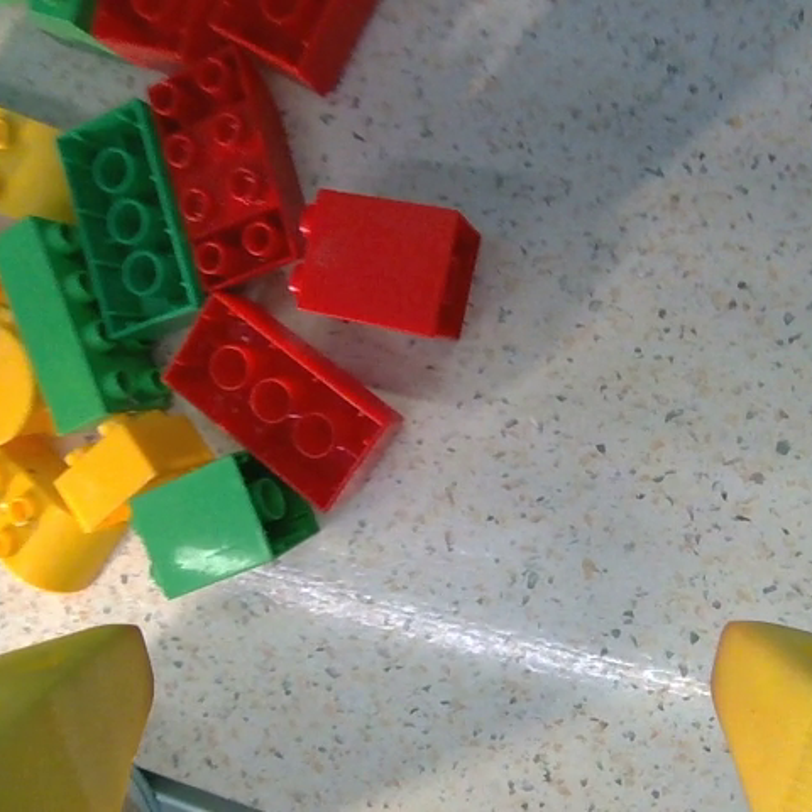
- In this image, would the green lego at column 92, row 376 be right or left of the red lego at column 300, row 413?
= left
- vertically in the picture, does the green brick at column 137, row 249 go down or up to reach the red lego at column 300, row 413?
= down
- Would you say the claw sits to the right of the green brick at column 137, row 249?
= yes
